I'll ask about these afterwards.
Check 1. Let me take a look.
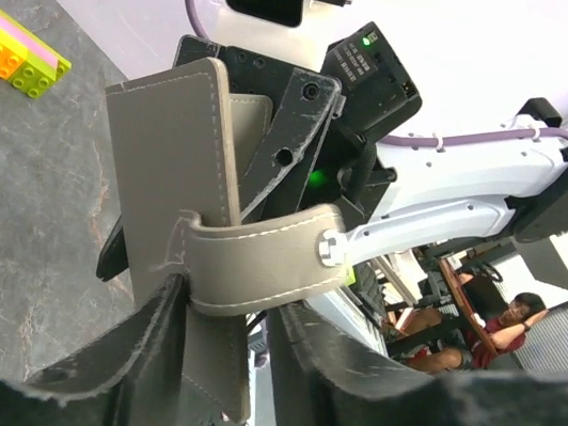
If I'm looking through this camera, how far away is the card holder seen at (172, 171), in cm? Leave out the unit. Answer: 14.3
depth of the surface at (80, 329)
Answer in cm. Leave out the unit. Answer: 33.9
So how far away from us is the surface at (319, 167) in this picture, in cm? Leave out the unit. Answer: 34.1
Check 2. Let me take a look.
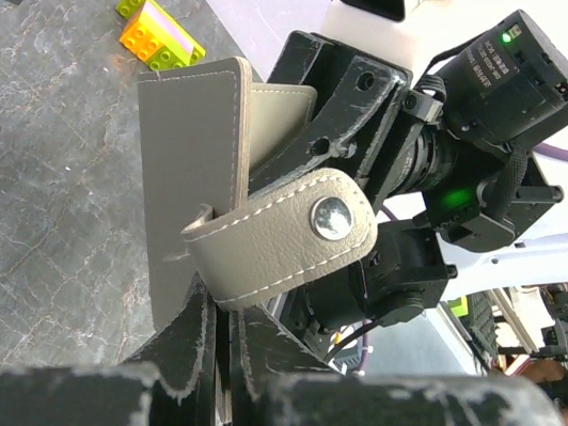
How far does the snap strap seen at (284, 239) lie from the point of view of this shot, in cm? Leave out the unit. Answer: 10.2
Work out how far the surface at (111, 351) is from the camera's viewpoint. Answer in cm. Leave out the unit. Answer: 29.0
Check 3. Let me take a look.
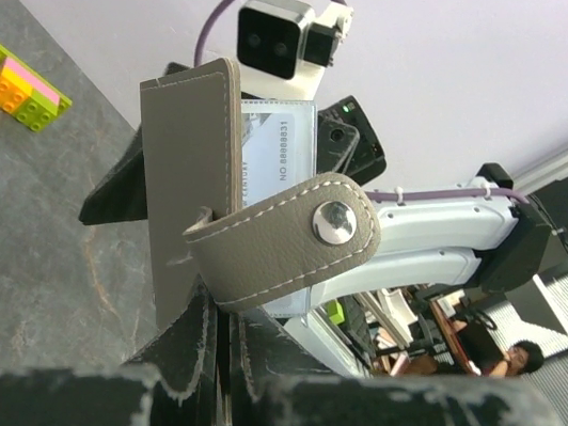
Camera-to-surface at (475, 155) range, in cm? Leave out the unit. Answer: 78.6
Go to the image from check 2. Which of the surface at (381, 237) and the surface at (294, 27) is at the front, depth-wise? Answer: surface at (381, 237)
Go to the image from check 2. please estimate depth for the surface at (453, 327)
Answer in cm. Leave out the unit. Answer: 90.6
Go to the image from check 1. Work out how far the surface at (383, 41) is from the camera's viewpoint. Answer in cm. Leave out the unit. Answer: 28.5
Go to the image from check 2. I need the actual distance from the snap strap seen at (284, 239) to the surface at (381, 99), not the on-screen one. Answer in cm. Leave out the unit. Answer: 11.7
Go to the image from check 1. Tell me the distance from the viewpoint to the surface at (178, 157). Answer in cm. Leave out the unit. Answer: 14.0
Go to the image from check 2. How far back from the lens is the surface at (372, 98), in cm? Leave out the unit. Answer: 19.8
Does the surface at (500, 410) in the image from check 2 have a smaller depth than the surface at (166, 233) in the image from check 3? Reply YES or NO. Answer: YES
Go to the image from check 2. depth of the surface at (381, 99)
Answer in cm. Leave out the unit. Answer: 19.9
